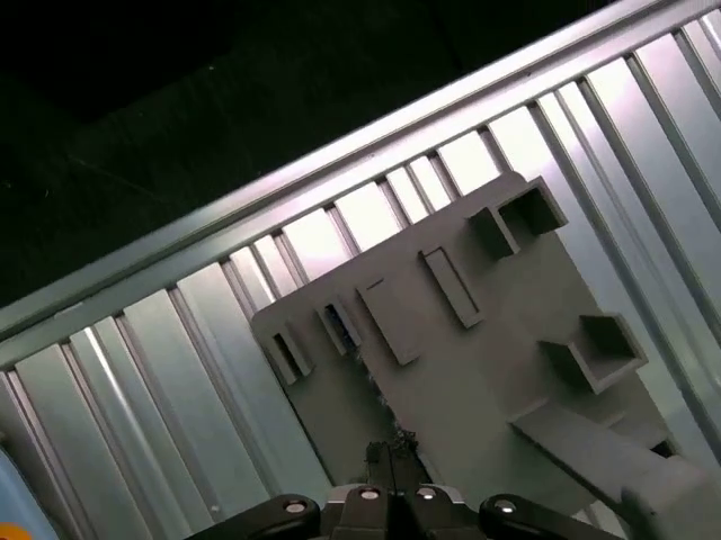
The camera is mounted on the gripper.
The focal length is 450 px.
How far away from the viewer does the grey moulded tray located at (507,325) sit?
Answer:
29.5 cm
How far away from the viewer does the point at (561,459) sit?
Answer:
21.4 cm
How far is the point at (630,460) from me, looking through this camera?
Answer:
18.1 cm
Between the grey moulded tray located at (507,325) and the point at (507,348), how far is it?
Answer:
1.5 cm
